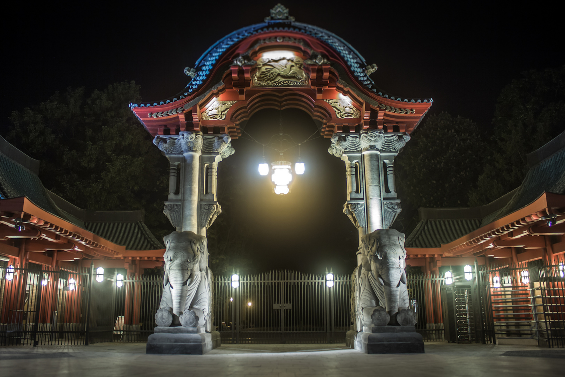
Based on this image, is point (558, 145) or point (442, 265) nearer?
point (558, 145)

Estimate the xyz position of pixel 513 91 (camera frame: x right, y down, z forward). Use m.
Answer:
(12.26, -5.11, 24.42)

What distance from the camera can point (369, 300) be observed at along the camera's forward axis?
33.1ft

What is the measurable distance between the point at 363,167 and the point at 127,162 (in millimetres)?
15137

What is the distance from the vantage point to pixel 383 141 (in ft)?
38.2

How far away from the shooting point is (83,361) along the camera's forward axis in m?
8.08

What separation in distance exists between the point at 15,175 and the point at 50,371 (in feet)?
31.2

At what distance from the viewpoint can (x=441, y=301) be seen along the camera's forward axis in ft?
55.1

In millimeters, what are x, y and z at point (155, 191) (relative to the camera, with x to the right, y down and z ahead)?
(-7092, 184, 25641)

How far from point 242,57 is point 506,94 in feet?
63.4

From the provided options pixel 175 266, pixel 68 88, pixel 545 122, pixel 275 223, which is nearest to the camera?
pixel 175 266

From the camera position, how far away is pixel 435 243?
17484 mm

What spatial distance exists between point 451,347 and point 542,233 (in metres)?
3.61

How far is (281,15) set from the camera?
37.8 feet

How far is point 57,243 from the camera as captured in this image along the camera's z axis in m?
13.9

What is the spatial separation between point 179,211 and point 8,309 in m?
4.63

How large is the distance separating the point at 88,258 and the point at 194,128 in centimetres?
798

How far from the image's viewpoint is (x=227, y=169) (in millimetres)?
26609

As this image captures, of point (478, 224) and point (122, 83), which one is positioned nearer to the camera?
point (478, 224)

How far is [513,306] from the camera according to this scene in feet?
38.3

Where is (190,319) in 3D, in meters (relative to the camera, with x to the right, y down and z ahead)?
(-1.95, 2.77, 9.77)

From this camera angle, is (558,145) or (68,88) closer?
(558,145)

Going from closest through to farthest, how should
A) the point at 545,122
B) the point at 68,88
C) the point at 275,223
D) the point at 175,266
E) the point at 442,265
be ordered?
the point at 175,266 < the point at 442,265 < the point at 545,122 < the point at 68,88 < the point at 275,223
